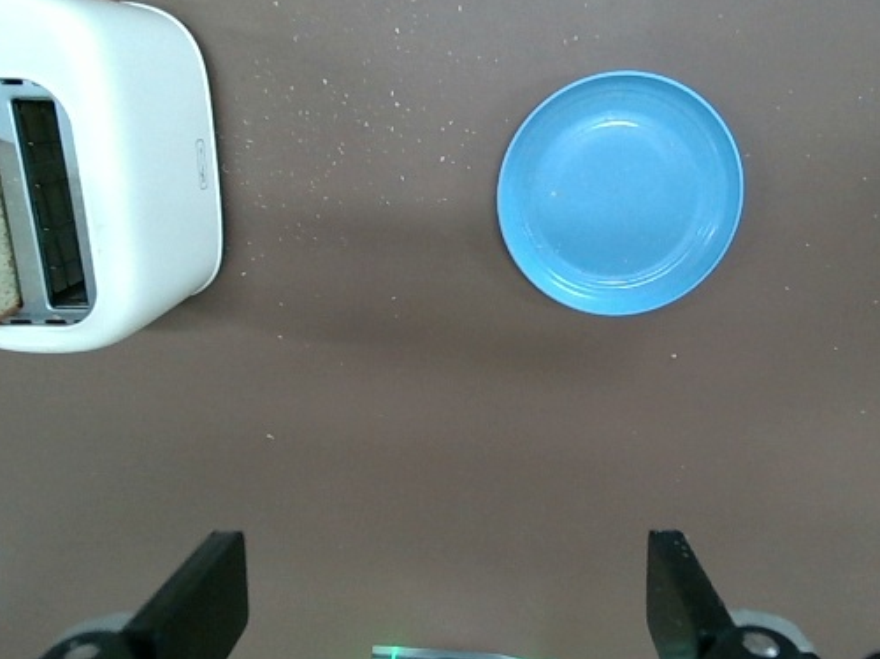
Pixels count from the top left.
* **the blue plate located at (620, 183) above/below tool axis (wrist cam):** up by 113 mm
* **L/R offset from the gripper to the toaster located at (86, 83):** left by 223 mm
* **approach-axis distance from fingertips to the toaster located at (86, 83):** 237 mm
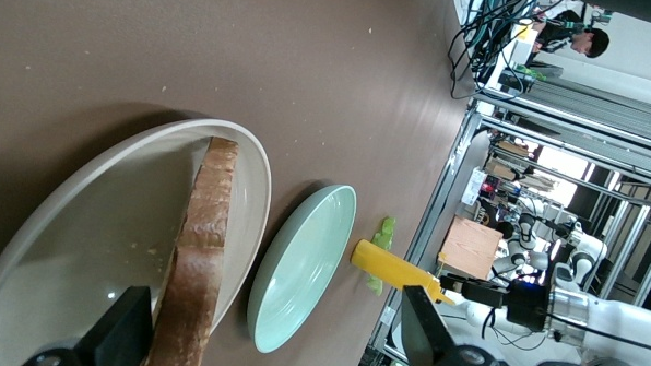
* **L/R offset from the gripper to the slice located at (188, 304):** left by 34 mm
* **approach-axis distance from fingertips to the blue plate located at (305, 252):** 329 mm
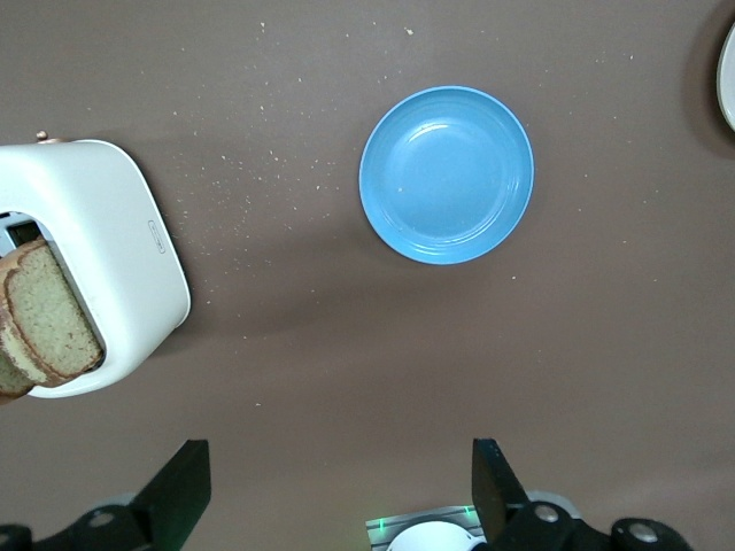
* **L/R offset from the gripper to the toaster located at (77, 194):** left by 239 mm
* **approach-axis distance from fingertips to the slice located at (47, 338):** 175 mm
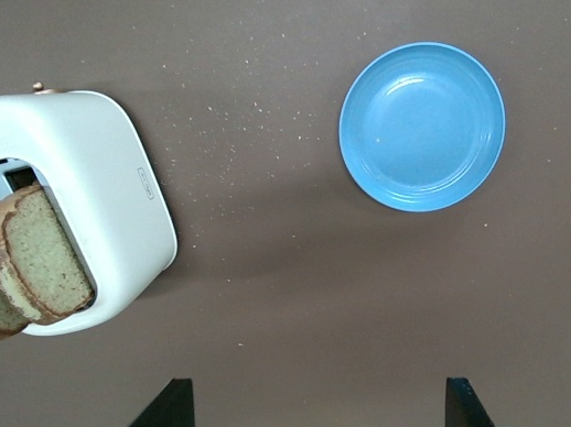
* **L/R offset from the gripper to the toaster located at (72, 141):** left by 238 mm
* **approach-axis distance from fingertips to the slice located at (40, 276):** 176 mm
